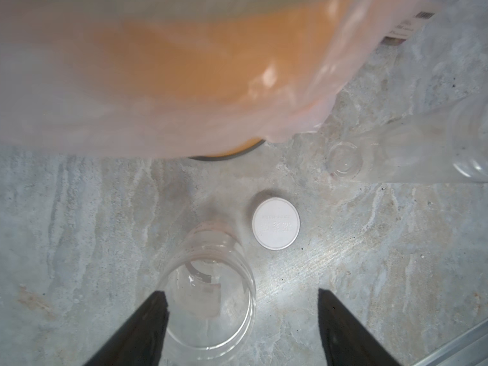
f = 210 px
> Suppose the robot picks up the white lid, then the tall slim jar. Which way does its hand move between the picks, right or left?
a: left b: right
b
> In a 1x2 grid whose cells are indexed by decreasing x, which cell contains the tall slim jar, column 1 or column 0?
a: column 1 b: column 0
b
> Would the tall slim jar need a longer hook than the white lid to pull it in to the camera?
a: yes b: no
b
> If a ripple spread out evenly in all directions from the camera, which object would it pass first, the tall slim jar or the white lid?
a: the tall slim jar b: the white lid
a
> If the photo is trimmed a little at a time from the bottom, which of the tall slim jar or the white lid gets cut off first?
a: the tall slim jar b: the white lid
b
